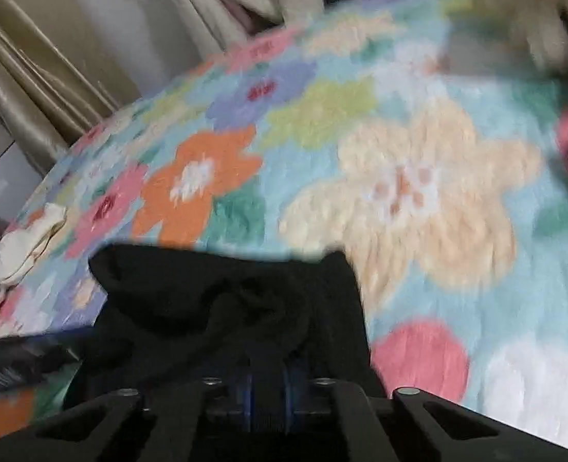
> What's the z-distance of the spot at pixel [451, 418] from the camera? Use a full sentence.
In this image, the depth of the spot at pixel [451, 418] is roughly 2.9 inches.
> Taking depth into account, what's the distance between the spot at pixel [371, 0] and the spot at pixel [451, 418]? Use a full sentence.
The real-world distance between the spot at pixel [371, 0] and the spot at pixel [451, 418] is approximately 26.3 inches.
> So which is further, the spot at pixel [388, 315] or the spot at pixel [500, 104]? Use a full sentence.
Looking at the spot at pixel [388, 315] and the spot at pixel [500, 104], the one further back is the spot at pixel [500, 104].
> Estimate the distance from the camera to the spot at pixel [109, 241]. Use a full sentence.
The camera is separated from the spot at pixel [109, 241] by 15.2 inches.
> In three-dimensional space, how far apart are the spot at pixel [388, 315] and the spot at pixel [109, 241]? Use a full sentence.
Between the spot at pixel [388, 315] and the spot at pixel [109, 241], the distance is 12.5 inches.
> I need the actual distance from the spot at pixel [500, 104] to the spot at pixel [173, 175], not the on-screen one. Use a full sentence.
Measured in 3D, the distance from the spot at pixel [500, 104] to the spot at pixel [173, 175] is 12.8 inches.
